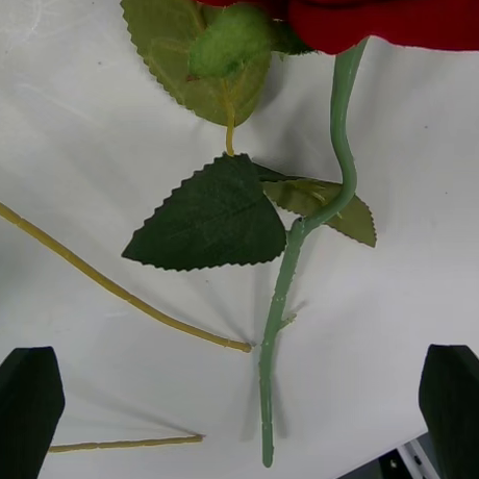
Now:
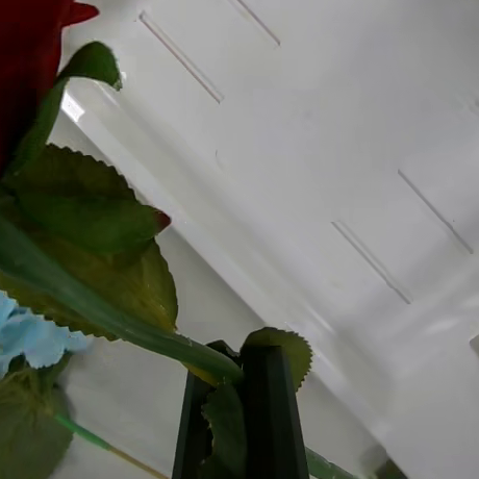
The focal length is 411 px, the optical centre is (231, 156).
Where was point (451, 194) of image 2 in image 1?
out of view
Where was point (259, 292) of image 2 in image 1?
out of view
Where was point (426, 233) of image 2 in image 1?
out of view
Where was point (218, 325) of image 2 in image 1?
out of view
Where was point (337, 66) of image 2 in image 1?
out of view
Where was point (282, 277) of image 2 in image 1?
out of view
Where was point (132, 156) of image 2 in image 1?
out of view
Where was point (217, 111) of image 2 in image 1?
out of view
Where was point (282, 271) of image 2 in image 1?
out of view
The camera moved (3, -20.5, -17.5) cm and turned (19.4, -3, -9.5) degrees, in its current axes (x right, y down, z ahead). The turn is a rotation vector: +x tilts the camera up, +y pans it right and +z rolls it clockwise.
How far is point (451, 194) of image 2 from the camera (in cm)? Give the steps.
Match in image 1: out of view, so can't triangulate
Depth: about 24.5 cm
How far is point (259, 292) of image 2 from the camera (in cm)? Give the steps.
Match in image 1: out of view, so can't triangulate
Depth: about 23.9 cm
